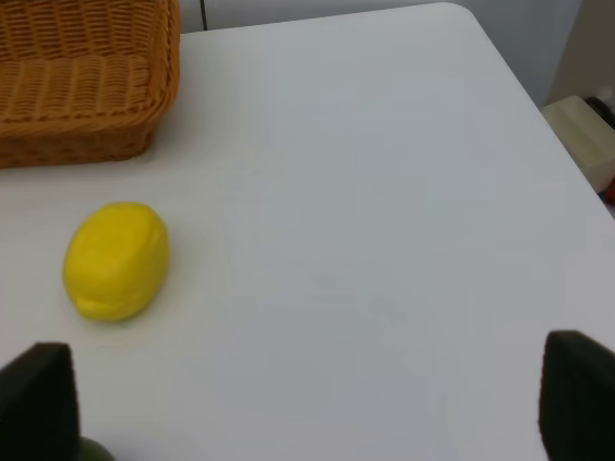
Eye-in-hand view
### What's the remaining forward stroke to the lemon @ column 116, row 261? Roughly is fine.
26 cm

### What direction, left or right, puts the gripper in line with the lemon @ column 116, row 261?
left

